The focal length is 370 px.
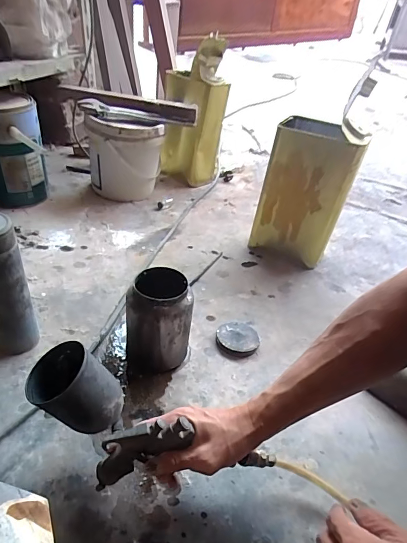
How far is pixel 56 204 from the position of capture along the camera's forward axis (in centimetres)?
98.8

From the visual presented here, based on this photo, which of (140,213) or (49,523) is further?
(140,213)

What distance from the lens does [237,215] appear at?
1.09 meters

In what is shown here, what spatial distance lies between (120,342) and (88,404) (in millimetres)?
268

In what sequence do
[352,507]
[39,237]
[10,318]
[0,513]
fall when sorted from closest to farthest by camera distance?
[0,513] → [352,507] → [10,318] → [39,237]

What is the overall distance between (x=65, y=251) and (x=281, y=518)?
66.4cm

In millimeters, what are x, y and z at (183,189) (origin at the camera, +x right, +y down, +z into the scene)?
(-76, -228, 1199)

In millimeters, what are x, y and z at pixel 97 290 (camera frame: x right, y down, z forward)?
(-217, 44, 722)

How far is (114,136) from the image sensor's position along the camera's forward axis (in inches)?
37.56

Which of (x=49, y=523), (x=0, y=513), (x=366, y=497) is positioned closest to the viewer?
(x=0, y=513)

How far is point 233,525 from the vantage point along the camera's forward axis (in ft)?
1.29

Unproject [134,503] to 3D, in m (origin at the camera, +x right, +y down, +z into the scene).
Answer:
(-0.085, 0.282, 0.395)

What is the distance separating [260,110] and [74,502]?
6.886 ft

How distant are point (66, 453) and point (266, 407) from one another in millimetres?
268

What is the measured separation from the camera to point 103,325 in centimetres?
63.5

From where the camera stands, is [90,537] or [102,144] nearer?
[90,537]

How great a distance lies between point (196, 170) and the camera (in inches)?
47.27

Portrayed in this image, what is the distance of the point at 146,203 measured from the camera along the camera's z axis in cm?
106.6

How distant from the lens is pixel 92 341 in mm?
603

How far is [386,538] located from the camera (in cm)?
28.5

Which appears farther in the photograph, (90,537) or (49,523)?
(90,537)

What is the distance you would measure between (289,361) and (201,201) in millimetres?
626

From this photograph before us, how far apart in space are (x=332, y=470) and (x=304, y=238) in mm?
522
